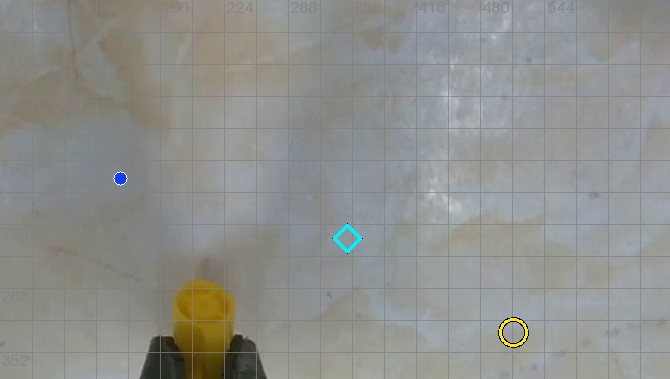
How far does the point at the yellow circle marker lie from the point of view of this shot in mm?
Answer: 167
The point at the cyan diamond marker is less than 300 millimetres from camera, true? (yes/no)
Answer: Yes.
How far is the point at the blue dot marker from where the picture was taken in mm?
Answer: 137
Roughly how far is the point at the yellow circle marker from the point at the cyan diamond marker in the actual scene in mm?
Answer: 46
